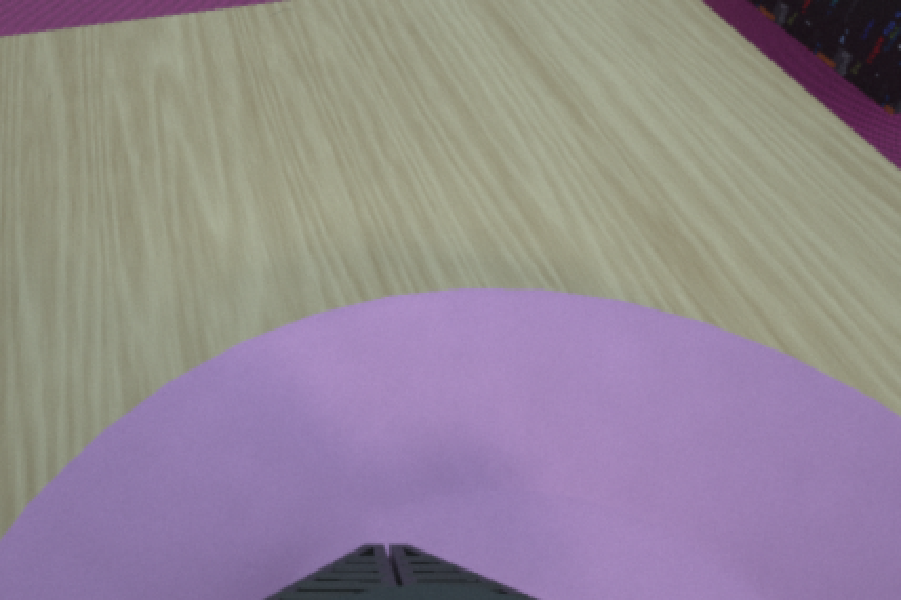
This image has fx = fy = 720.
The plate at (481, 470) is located 30mm from the end effector's fingertips.
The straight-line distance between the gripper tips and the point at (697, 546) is 60mm.
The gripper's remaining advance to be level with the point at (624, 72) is 152mm.
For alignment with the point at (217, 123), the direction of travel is left.
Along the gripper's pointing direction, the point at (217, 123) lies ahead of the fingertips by 132mm.
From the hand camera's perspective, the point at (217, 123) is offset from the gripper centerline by 83mm up.
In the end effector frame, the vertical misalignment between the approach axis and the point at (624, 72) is 100mm up.
